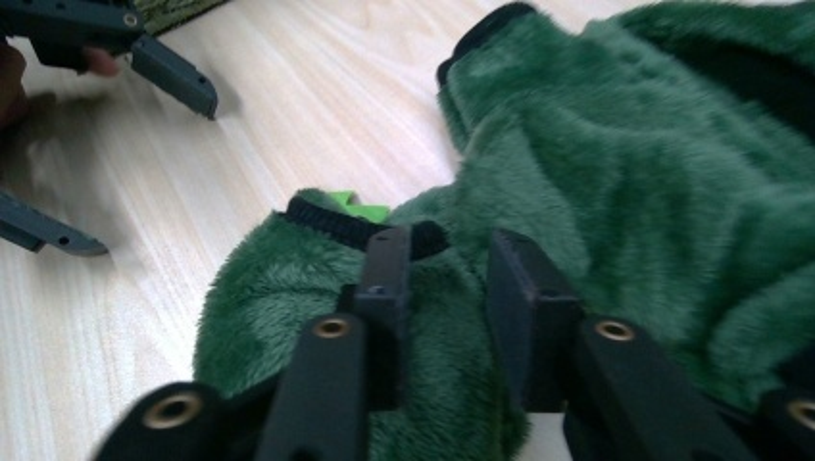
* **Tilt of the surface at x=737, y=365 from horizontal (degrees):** 56
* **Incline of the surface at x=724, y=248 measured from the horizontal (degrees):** 33
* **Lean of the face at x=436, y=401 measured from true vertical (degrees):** 71
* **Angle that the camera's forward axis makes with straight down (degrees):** 30
